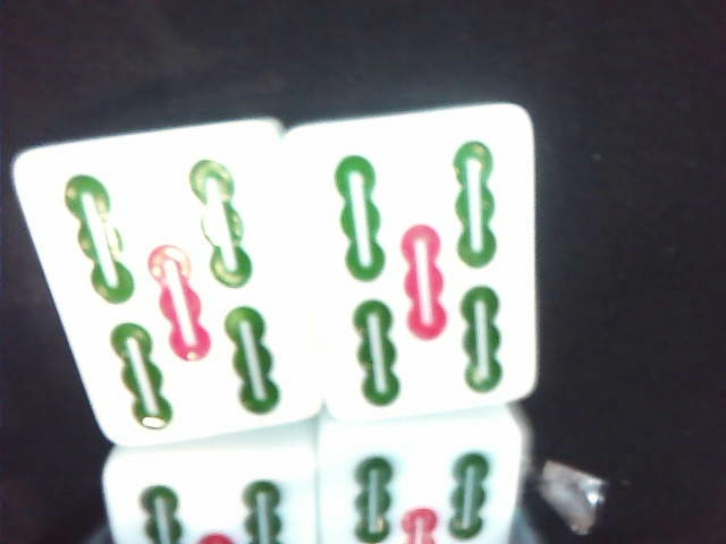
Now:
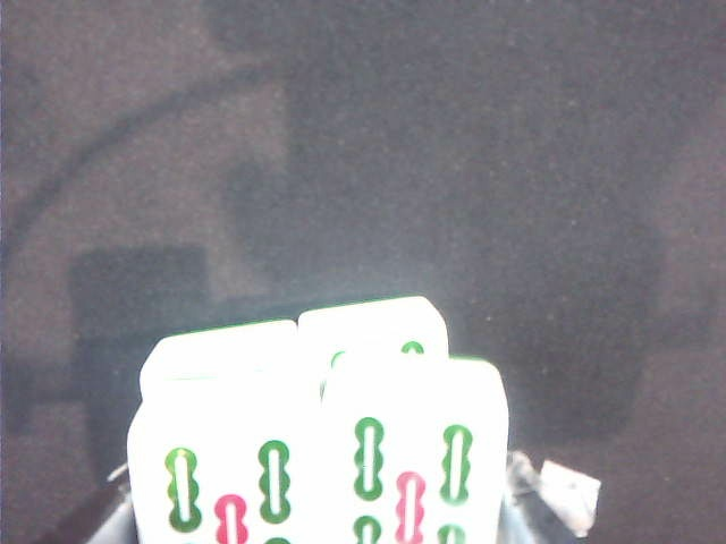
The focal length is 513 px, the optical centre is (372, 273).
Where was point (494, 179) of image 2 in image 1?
out of view
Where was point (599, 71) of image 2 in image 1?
out of view
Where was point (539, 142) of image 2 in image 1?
out of view
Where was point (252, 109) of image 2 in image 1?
out of view
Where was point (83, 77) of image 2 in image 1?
out of view
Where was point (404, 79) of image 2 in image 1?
out of view
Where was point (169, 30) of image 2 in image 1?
out of view
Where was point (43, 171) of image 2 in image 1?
out of view
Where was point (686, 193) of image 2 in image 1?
out of view
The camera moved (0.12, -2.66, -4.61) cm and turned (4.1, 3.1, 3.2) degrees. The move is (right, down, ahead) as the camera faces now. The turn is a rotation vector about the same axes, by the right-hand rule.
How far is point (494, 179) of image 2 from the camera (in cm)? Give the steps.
Same point in image 1: out of view, so can't triangulate
Depth ≈ 13.2 cm
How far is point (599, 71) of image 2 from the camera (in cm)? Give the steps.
Same point in image 1: out of view, so can't triangulate
Depth ≈ 13.0 cm
